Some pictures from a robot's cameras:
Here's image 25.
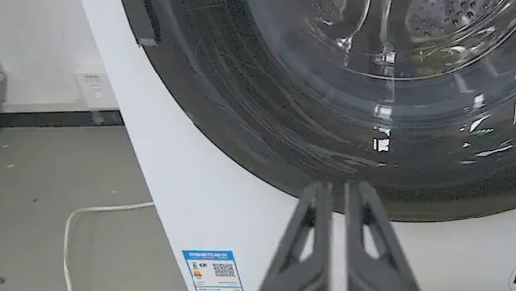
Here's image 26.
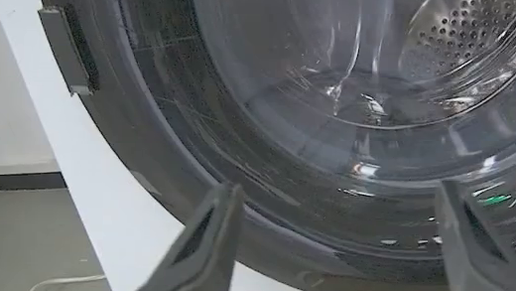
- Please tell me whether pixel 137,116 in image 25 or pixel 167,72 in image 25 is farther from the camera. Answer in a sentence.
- That would be pixel 137,116 in image 25.
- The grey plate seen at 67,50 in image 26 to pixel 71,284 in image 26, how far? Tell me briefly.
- Around 64.1 cm.
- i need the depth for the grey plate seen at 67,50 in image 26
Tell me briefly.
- Maybe 34.7 cm.
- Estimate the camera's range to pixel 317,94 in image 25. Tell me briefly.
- 48.5 cm or so.
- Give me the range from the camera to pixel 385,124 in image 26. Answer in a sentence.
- I'd estimate 40.5 cm.
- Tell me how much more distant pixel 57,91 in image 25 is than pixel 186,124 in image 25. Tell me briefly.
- Just about 72.4 cm.
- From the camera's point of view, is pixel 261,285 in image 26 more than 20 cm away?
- yes
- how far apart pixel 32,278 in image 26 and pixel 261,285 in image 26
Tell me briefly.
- approx 60.1 cm
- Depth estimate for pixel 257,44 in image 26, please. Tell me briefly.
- Looks like 38.6 cm.
